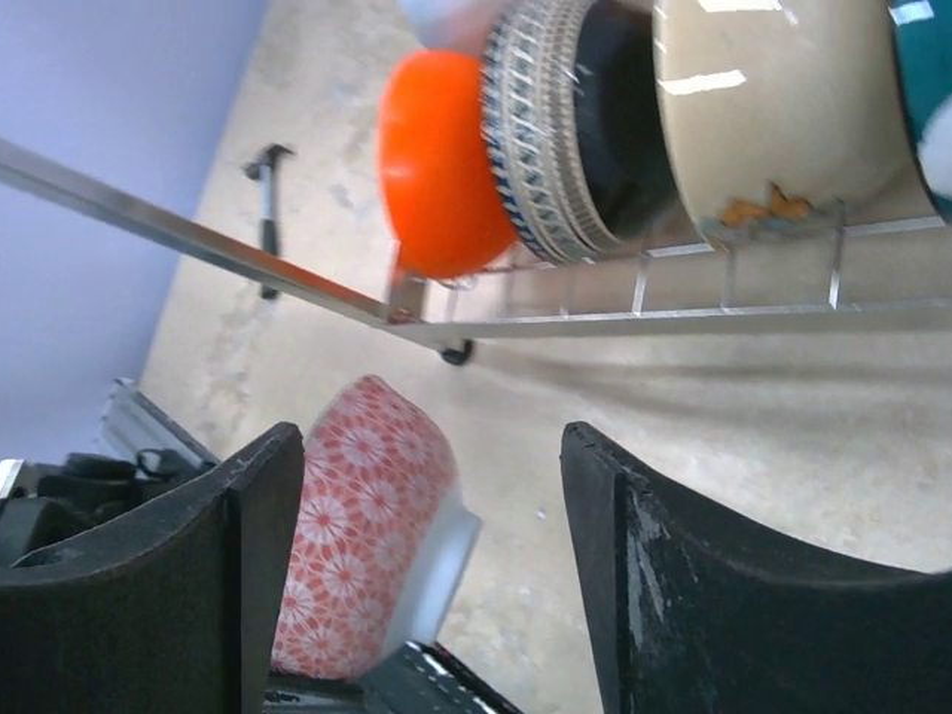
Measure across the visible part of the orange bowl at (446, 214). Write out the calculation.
Physical size ≈ 10.1 cm
Opposite edges: (415, 53), (461, 275)
Size in the image = √((461 − 415)² + (275 − 53)²) = 227 px
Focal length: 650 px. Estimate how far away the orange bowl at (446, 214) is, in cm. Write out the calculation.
Depth = focal length × physical size ÷ size in the image = 650 × 10.1 ÷ 227 = 28.9 cm
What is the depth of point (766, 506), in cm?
27.4
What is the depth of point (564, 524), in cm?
33.9
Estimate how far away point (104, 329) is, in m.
0.760
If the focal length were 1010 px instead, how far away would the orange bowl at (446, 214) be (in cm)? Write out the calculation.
Depth = focal length × physical size ÷ size in the image = 1010 × 10.1 ÷ 227 = 44.9 cm
